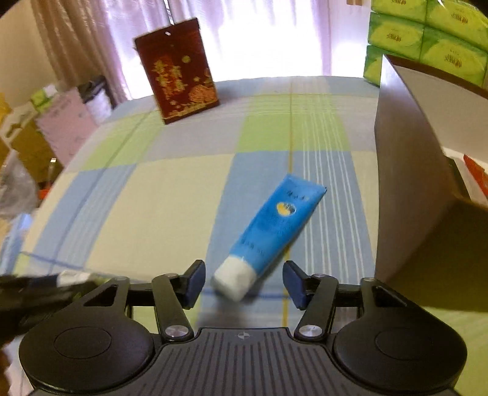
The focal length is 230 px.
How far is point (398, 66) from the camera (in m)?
0.189
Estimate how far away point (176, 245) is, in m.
0.207
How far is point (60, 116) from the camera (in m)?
0.728
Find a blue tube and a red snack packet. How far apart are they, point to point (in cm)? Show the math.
Blue tube: pixel (280, 219), depth: about 18.9 cm
Red snack packet: pixel (171, 52), depth: about 26.4 cm
Offset in the image plane: about 27.6 cm
Depth offset = 26.4 - 18.9 = 7.5 cm
Straight-line distance = sqrt(offset in the image plane^2 + depth offset^2) = sqrt(27.6^2 + 7.5^2) = 28.6 cm
